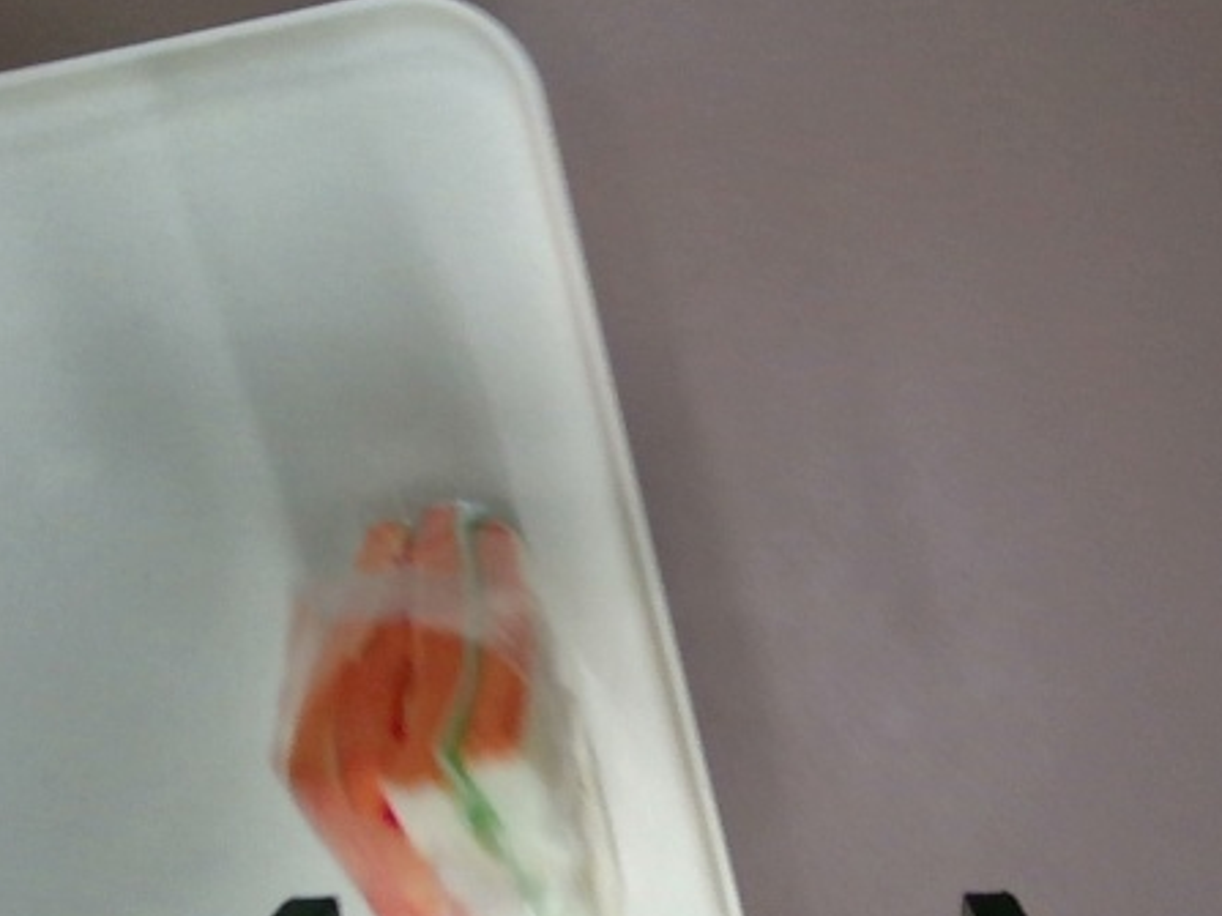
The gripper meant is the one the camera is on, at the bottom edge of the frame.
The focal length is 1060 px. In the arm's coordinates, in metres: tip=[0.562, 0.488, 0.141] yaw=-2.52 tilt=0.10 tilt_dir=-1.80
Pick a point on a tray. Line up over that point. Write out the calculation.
Tray: at (88, 378)
Spot straight below the gripper: (658, 702)
Offset right in the image ≈ -0.149 m
Offset up in the image ≈ 0.093 m
Image right, in the arm's axes = (cos(yaw), sin(yaw)) = (cos(-2.52), sin(-2.52)) = (-0.813, -0.582)
Image up, in the arm's axes = (-sin(yaw), cos(yaw)) = (0.582, -0.813)
Move = offset right * image right + offset up * image up = -0.149 * (-0.813, -0.582) + 0.093 * (0.582, -0.813) = (0.175, 0.011) m
Goal = tip + move = (0.562, 0.488) + (0.175, 0.011) = (0.737, 0.499) m
Length of the move = sqrt(0.175^2 + 0.011^2) = 0.175 m
Already lined up (within 0.02 m)? 0.175 >= 0.02, so no
